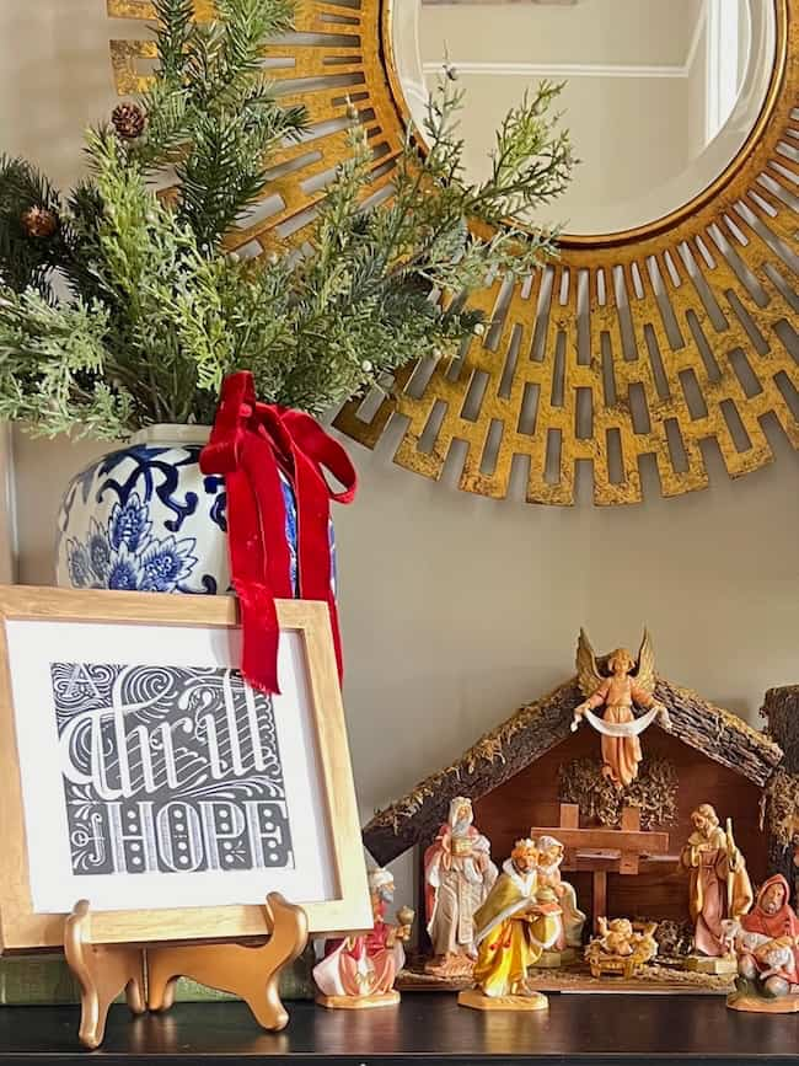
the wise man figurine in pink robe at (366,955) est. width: 0.05 m.
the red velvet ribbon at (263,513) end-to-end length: 0.22 m.
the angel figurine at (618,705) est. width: 0.06 m.
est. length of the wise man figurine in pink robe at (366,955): 0.09 m.
